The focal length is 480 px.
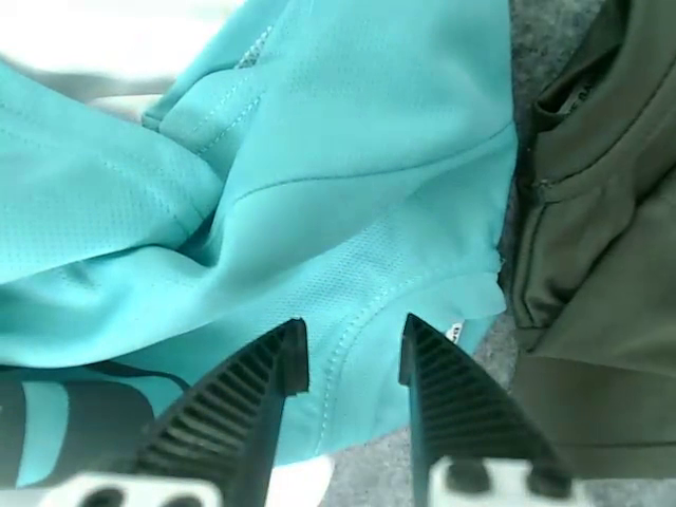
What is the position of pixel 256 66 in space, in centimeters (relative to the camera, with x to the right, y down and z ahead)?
(-2.4, -5.6, 14.1)

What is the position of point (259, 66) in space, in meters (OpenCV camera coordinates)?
(-0.023, -0.056, 0.140)

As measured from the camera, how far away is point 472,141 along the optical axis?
0.432 ft

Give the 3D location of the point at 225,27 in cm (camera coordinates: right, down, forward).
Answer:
(-3.3, -6.7, 14.2)

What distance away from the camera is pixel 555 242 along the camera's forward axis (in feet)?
0.604

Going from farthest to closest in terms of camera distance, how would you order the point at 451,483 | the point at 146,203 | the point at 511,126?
the point at 511,126 → the point at 146,203 → the point at 451,483

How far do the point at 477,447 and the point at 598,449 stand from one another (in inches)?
6.65

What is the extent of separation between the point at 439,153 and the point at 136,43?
99 mm

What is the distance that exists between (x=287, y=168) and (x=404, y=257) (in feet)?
0.186

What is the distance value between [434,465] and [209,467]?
0.038 m

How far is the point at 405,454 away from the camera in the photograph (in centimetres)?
21.6

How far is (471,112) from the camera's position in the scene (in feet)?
0.419

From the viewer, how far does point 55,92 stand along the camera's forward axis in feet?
0.449

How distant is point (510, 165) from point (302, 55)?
7.5 cm

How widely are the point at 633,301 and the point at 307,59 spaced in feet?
0.524

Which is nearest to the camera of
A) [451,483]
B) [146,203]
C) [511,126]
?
[451,483]

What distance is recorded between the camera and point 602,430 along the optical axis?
21.1cm

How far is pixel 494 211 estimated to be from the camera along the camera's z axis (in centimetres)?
15.8

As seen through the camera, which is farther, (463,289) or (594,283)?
(594,283)

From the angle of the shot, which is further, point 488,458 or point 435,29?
point 435,29

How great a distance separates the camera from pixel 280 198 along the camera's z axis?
111 millimetres

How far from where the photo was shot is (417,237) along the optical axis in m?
0.151
